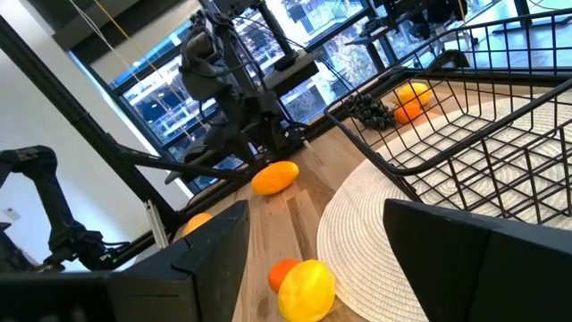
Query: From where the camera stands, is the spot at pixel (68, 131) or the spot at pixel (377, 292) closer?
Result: spot at pixel (377, 292)
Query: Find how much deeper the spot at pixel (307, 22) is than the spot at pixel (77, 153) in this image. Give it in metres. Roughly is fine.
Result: 0.6
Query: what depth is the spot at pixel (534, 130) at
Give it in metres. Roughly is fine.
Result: 0.3
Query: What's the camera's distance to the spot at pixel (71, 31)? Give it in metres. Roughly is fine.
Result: 2.9
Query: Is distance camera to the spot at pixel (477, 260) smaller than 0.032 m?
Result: no
